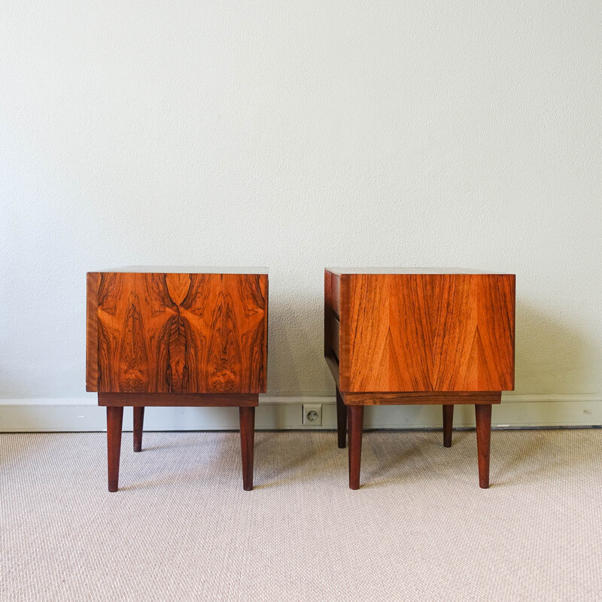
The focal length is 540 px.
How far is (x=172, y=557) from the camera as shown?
1050mm

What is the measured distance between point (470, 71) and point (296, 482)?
136 cm

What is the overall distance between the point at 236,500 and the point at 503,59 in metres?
1.55

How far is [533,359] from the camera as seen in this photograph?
182cm

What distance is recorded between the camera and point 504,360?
4.31 ft

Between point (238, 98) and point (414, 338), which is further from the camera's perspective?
point (238, 98)

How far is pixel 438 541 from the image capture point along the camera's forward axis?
1115mm

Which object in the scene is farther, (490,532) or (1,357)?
(1,357)

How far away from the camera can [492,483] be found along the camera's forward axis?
141cm

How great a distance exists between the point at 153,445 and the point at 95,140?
0.98 meters

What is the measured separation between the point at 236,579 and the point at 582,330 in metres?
1.42

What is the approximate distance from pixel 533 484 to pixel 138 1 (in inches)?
71.4

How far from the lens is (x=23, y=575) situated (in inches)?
38.9

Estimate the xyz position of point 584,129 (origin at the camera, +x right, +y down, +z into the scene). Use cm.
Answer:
(92, -56, 175)

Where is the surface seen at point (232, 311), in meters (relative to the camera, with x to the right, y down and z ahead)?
(-0.16, 0.03, 1.27)

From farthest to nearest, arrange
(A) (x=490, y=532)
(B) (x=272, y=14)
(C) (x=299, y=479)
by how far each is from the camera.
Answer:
(B) (x=272, y=14)
(C) (x=299, y=479)
(A) (x=490, y=532)

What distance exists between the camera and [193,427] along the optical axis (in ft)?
5.88

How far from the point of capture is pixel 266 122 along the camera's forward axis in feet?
5.64

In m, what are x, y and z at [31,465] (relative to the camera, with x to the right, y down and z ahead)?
(-0.75, 0.46, 1.50)

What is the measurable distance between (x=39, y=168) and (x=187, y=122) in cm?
49

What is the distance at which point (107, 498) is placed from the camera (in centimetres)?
131

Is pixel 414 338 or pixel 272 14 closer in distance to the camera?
pixel 414 338

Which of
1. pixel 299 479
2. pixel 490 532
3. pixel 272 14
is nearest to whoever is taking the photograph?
pixel 490 532
